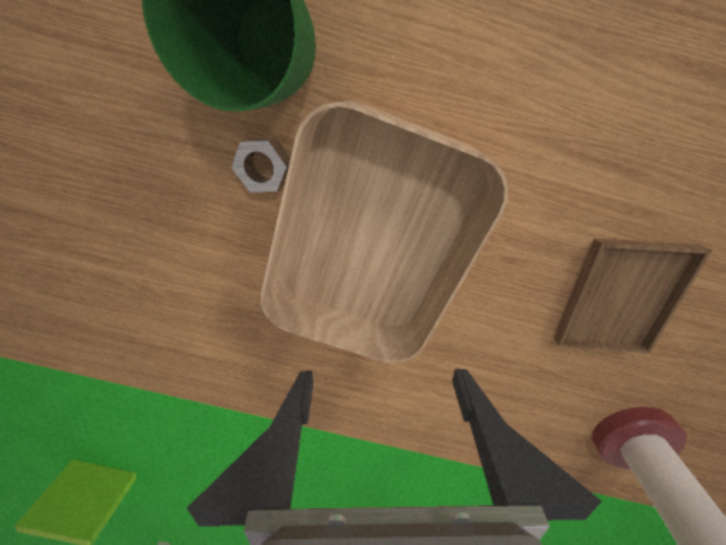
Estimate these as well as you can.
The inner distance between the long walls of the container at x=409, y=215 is 14.4 centimetres.
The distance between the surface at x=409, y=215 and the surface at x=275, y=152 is 12.0 centimetres.
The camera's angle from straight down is 29°.
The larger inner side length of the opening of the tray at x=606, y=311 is 10.6 centimetres.
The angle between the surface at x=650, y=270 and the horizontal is 0°.
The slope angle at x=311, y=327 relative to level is 90°.
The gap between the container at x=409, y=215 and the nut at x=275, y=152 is 0.9 centimetres.
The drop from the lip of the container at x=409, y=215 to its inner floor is 5.1 centimetres.
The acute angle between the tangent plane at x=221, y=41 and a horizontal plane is 79°.
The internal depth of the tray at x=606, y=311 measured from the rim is 1.0 centimetres.
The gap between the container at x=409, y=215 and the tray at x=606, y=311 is 10.7 centimetres.
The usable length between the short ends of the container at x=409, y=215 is 18.6 centimetres.
